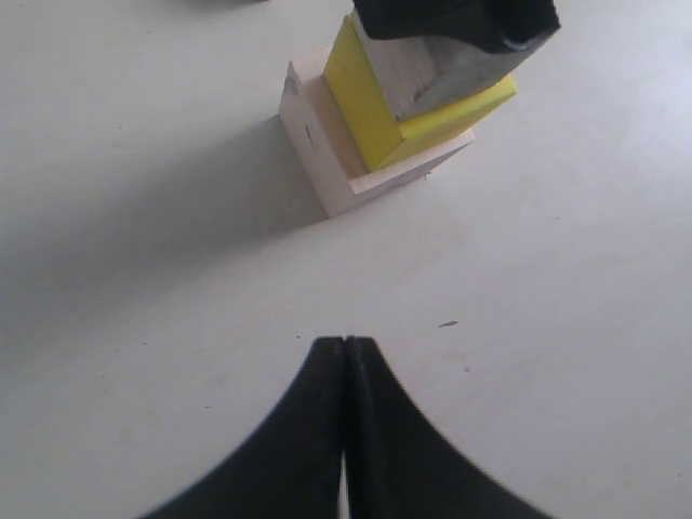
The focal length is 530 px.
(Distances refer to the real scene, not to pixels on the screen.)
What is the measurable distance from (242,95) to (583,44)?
0.876ft

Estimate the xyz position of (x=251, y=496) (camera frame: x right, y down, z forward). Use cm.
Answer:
(-1.1, 3.0, 6.1)

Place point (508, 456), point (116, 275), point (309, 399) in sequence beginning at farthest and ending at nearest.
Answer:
1. point (508, 456)
2. point (116, 275)
3. point (309, 399)

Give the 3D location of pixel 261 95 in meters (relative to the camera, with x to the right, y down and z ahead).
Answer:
(-0.056, -0.094, 0.360)

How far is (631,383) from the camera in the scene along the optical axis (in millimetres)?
385

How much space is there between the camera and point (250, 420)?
1.077ft

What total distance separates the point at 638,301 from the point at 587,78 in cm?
17.3

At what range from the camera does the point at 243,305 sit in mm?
337

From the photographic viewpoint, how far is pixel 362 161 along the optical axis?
28.3cm

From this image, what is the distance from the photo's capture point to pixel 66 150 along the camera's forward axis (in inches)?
12.97

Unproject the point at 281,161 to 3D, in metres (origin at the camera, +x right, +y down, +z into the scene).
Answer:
(-0.042, -0.049, 0.356)

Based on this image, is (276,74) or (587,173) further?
(587,173)

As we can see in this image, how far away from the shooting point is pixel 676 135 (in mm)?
423

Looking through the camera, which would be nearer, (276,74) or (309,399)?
(309,399)

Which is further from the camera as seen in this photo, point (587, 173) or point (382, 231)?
point (587, 173)

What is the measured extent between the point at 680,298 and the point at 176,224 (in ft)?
1.21

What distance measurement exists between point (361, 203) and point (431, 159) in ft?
0.26

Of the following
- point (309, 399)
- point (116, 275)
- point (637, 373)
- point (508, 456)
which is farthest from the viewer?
point (637, 373)

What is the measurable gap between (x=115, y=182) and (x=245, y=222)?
83 mm

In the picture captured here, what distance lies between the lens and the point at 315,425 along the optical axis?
0.263 feet

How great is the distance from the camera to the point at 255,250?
0.34 m

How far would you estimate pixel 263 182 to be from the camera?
35.1 centimetres

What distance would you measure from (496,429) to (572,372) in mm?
69
